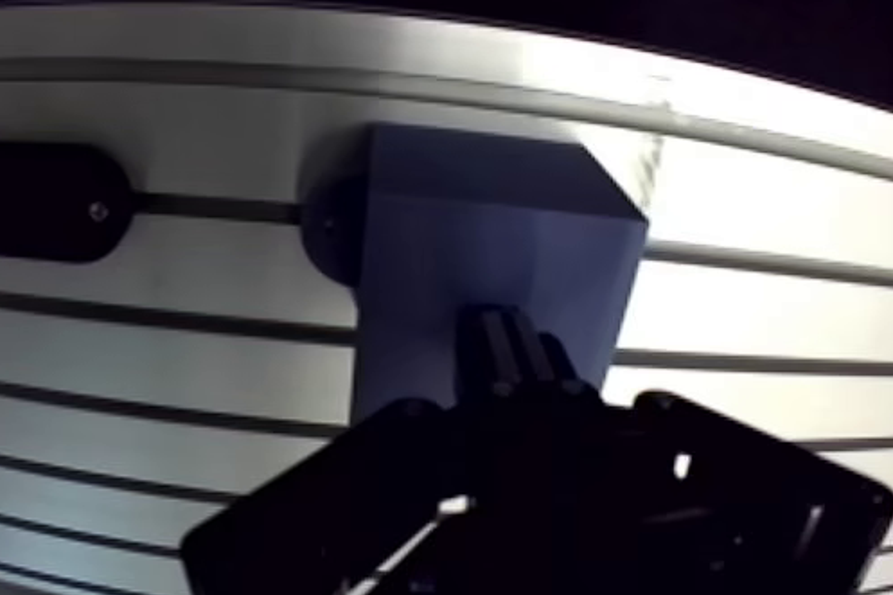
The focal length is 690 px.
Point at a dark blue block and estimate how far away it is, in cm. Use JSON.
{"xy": [505, 227], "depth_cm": 17.3}
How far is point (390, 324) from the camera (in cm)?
18.5
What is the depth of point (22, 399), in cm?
29.2
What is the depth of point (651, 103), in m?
0.226
